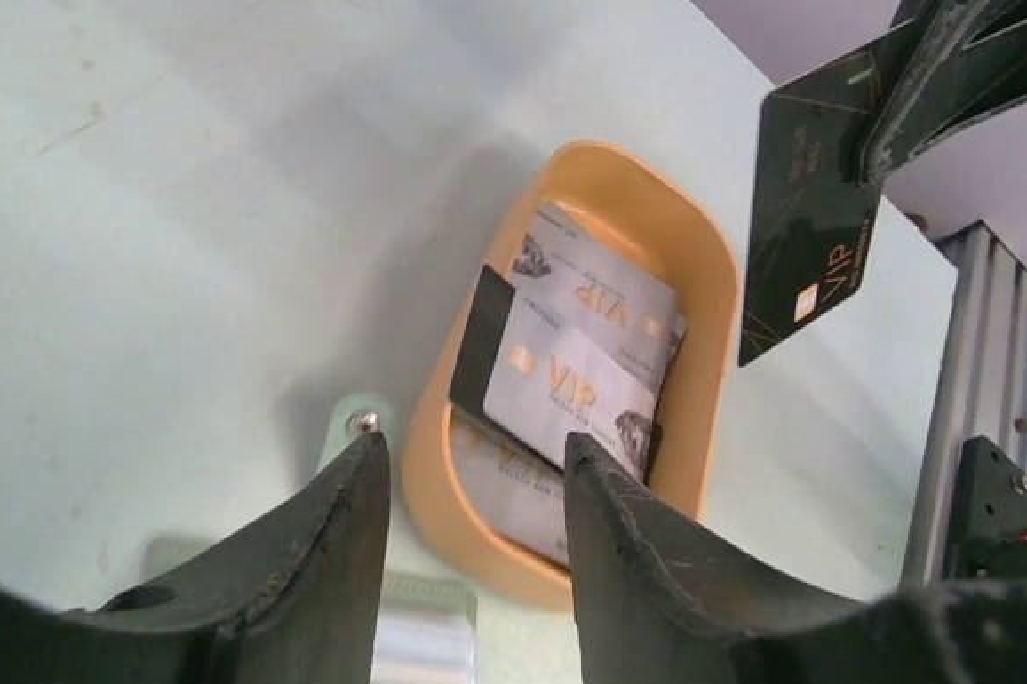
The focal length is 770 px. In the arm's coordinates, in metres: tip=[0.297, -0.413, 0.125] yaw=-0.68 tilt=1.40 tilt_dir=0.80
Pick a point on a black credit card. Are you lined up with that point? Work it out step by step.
Black credit card: at (811, 199)
Where the gripper would land, going straight down: (309, 568)
Error right in the picture ≈ 0.083 m
Error up in the picture ≈ 0.074 m
Picture right, in the arm's axes = (cos(yaw), sin(yaw)) = (cos(-0.68), sin(-0.68)) = (0.778, -0.629)
Picture up, in the arm's axes = (-sin(yaw), cos(yaw)) = (0.629, 0.778)
Move = error right * picture right + error up * picture up = 0.083 * (0.778, -0.629) + 0.074 * (0.629, 0.778) = (0.111, 0.005) m
Goal = tip + move = (0.297, -0.413) + (0.111, 0.005) = (0.408, -0.408) m
Length of the move = sqrt(0.111^2 + 0.005^2) = 0.111 m
Lined up (within 0.02 m)? 0.111 >= 0.02, so no
